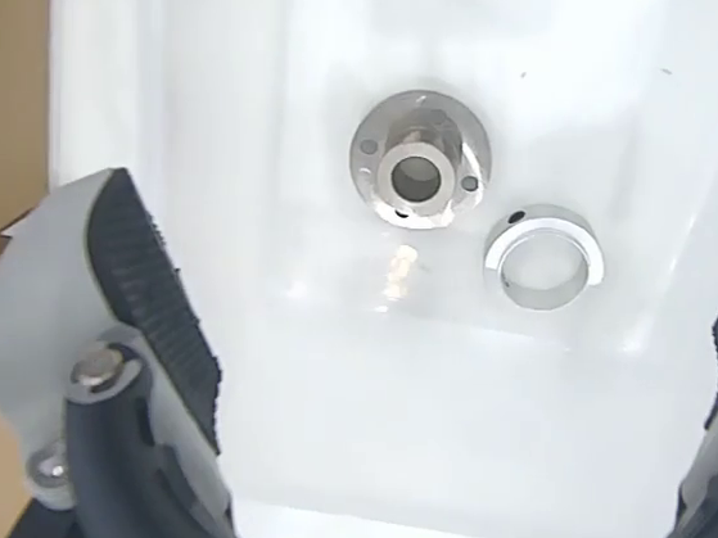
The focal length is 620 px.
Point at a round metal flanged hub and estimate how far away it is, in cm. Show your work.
Pixel: (420, 154)
Edge pixels: (350, 159), (490, 159)
Apparent size = 490 - 350 = 140 px
Actual size: about 5.5 cm
Distance from the camera = focal length * actual size / apparent size = 620 * 5.5 / 140 = 24.4 cm
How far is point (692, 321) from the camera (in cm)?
27.3
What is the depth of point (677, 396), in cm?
29.0
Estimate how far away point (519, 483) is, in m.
0.315
